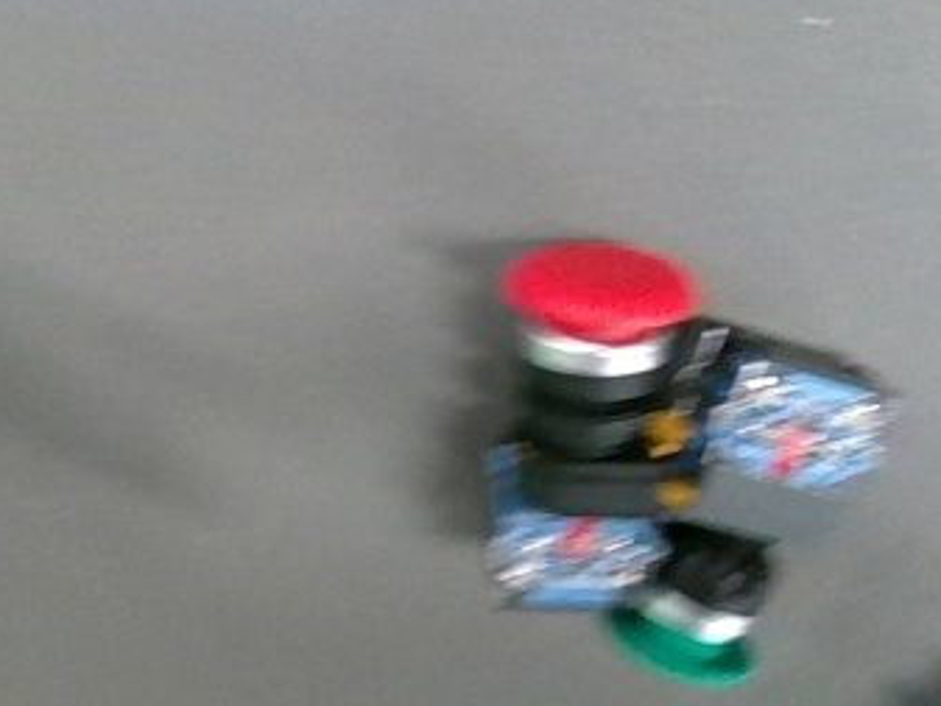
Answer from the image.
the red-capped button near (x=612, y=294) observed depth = 8.4 inches.
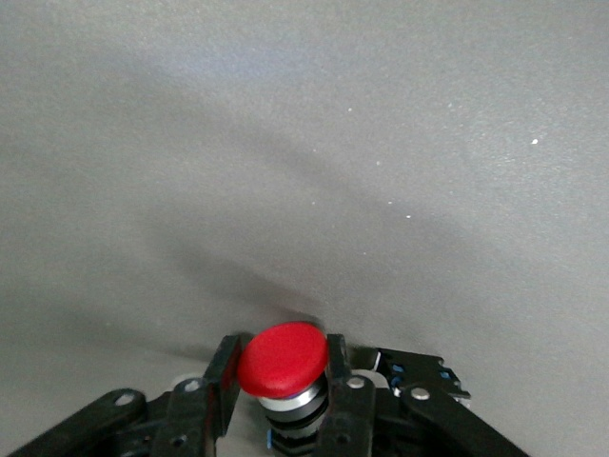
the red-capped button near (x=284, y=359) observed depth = 5.4 inches.
